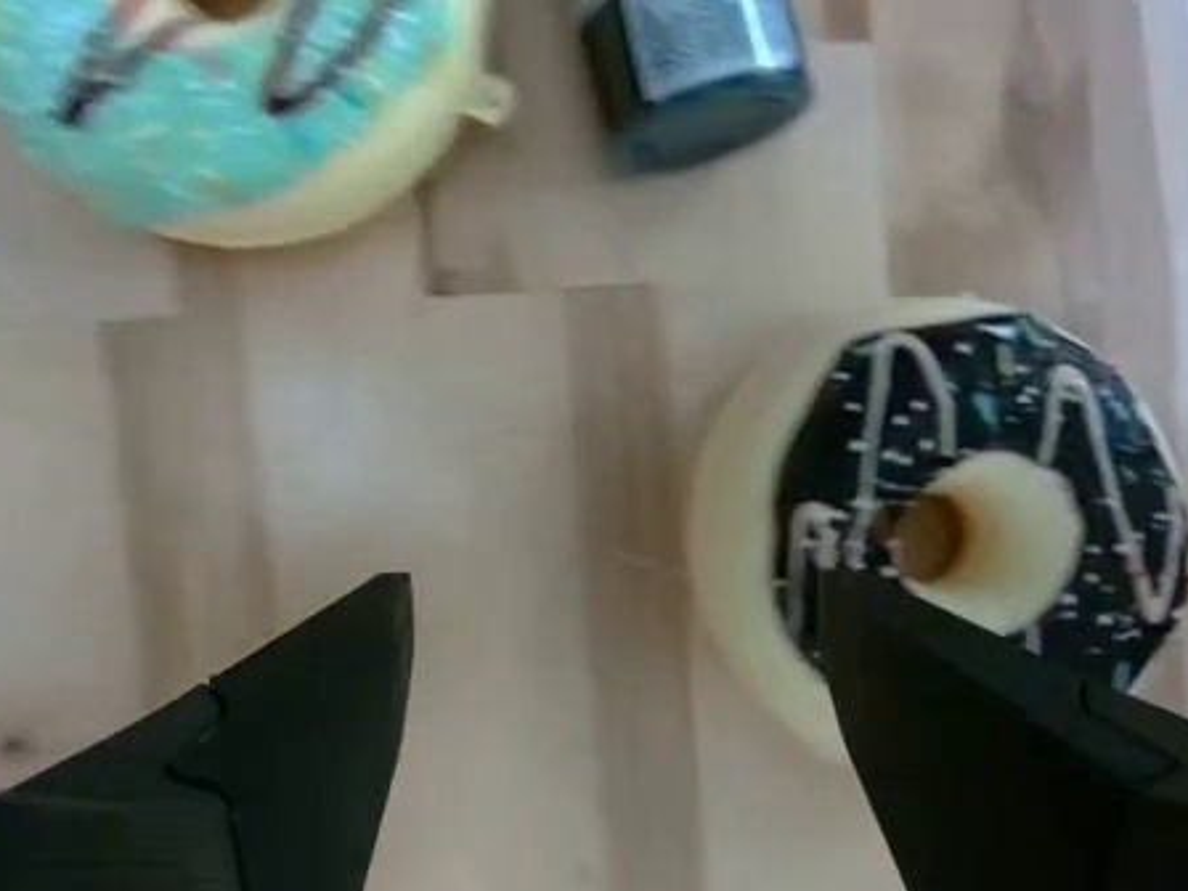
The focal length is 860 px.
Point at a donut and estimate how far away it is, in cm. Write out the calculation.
Position in the image: (934, 449)
Endpoints: (691, 576), (1168, 453)
Size in pixels = √((1168 - 691)² + (576 - 453)²) = 493 px
True size ≈ 8.0 cm
Depth = focal length × true size / size in pixels = 860 × 8.0 / 493 = 14.0 cm
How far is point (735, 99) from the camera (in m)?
0.129
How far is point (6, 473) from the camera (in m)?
0.150
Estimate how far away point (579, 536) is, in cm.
15.9
